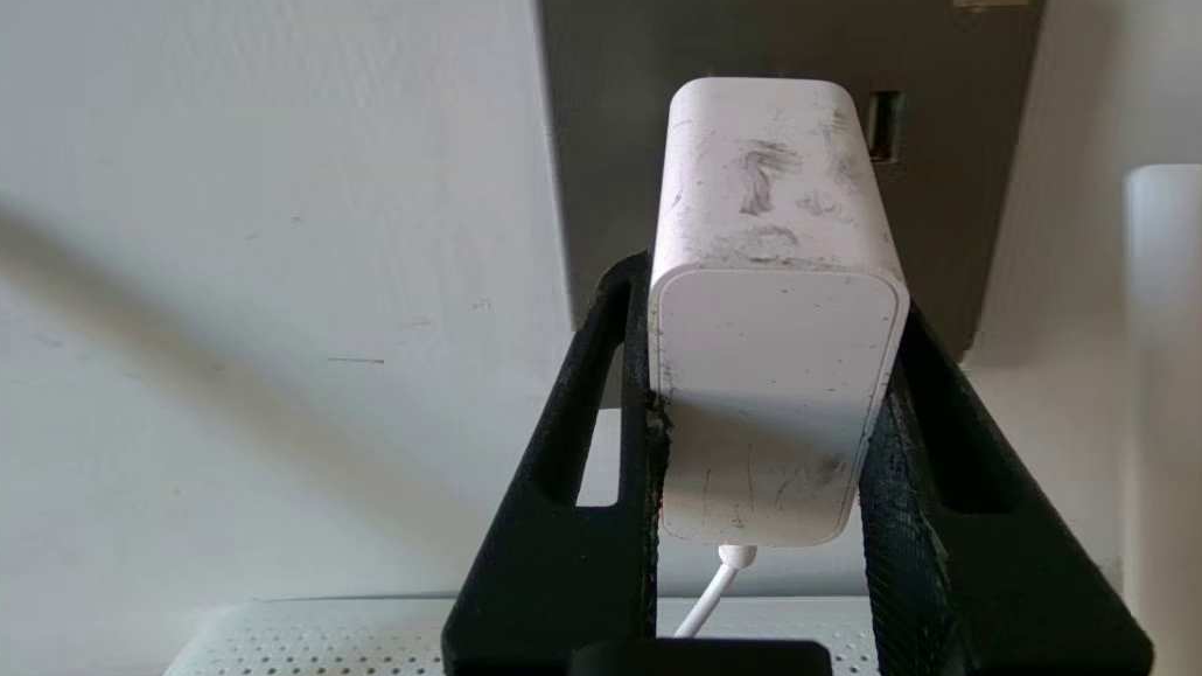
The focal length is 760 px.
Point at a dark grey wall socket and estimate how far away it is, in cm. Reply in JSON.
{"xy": [913, 30], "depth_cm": 12.9}
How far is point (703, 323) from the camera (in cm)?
9.0
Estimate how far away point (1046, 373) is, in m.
0.178
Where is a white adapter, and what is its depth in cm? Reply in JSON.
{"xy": [778, 305], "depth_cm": 8.7}
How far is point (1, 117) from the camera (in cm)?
13.7
